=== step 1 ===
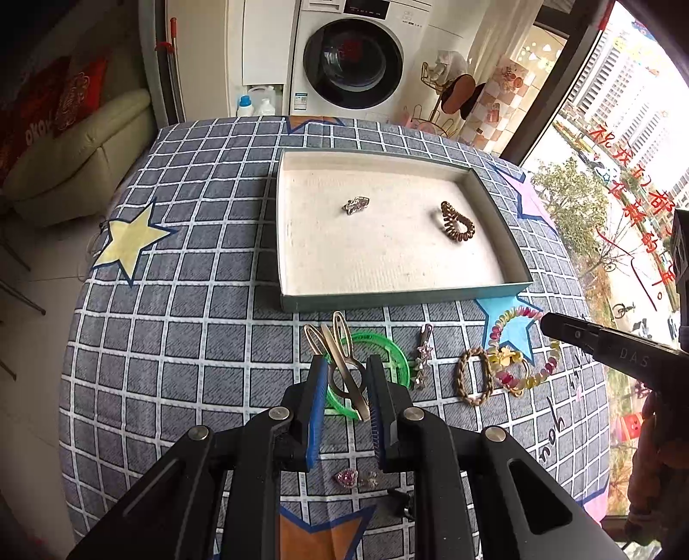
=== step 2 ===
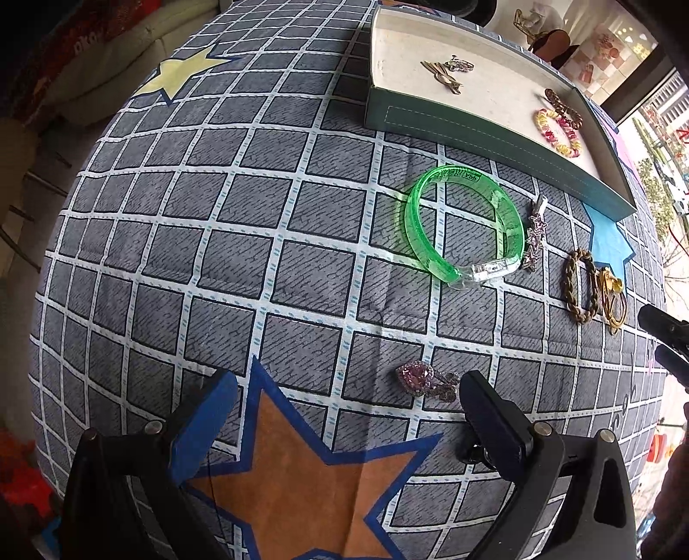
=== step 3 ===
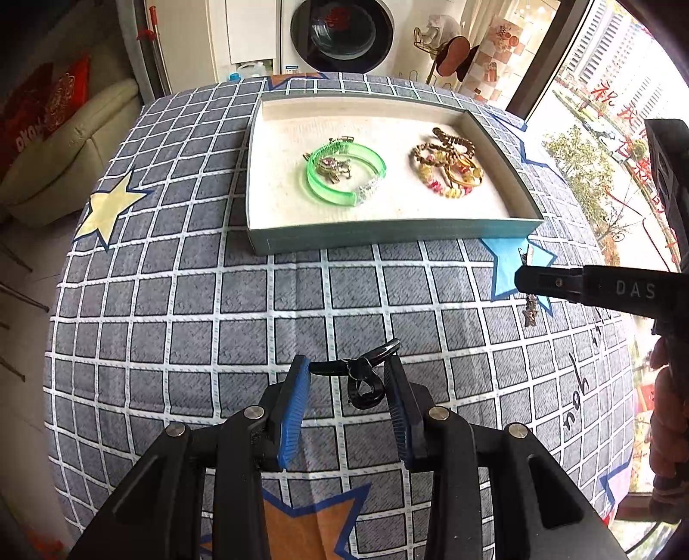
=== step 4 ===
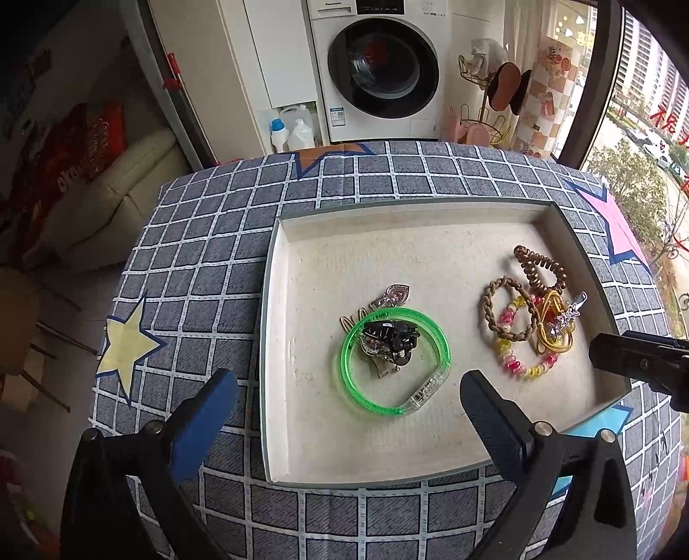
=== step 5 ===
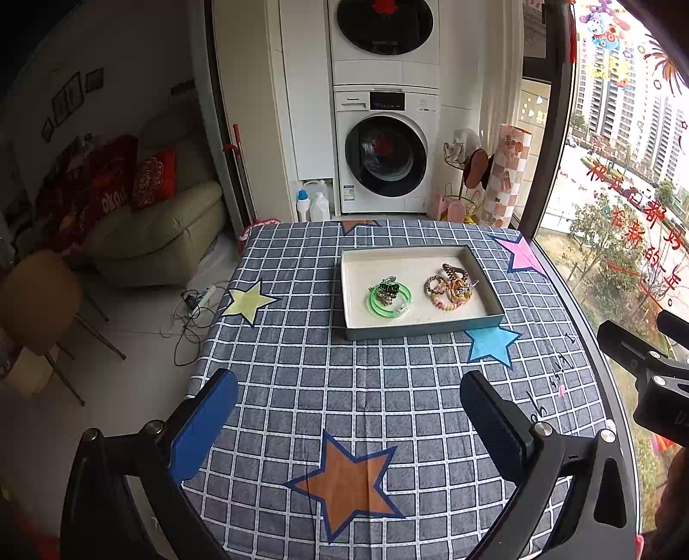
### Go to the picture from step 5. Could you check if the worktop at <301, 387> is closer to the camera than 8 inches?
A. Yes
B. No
B

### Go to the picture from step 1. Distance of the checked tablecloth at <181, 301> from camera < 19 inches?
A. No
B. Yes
B

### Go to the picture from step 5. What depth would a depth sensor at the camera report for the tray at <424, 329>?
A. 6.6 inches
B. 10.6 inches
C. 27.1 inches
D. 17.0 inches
D

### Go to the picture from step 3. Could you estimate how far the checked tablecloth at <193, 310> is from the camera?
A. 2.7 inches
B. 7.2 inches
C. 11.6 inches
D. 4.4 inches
B

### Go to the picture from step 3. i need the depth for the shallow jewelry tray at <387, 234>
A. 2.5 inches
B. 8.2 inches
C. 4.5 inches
B

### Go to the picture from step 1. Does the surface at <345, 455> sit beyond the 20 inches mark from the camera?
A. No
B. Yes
A

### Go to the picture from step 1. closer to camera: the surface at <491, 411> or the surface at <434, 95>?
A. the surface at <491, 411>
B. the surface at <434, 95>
A

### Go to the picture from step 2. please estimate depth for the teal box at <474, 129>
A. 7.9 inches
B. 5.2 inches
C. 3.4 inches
B

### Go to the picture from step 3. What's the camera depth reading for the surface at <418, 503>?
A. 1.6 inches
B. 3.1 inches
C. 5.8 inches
C

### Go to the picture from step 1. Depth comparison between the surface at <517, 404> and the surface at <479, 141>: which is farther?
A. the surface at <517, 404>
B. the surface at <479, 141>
B

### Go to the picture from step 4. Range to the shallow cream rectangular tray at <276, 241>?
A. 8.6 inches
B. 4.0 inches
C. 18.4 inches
A

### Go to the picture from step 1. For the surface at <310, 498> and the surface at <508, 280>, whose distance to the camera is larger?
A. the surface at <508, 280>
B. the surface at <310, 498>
A

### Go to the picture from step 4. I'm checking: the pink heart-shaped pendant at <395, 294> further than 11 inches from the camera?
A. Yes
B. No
B

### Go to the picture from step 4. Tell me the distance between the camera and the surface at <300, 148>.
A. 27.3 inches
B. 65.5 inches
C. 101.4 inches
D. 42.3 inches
D

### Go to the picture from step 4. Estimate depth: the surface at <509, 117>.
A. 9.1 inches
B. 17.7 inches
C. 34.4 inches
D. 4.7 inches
C

